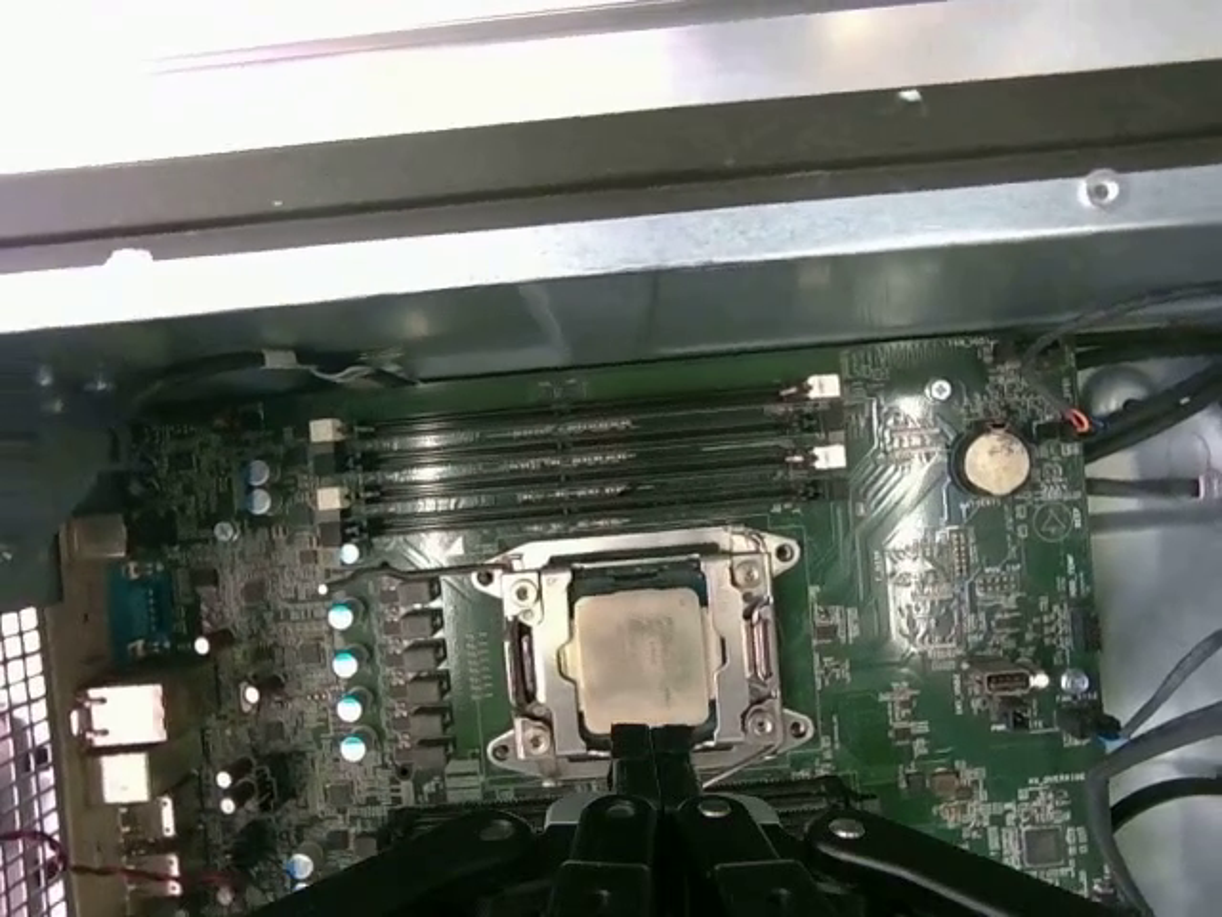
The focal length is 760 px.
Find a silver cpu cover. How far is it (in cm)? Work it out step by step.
Location: (669, 650)
Opposite edges: (509, 669), (776, 649)
Apparent span = sqrt((776 - 509)^2 + (669 - 649)^2) = 268 px
True span: about 8.2 cm
Depth = focal length * true span / apparent span = 760 * 8.2 / 268 = 23.3 cm
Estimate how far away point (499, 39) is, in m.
0.262
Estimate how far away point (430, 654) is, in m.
0.234
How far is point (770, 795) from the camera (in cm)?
23.3
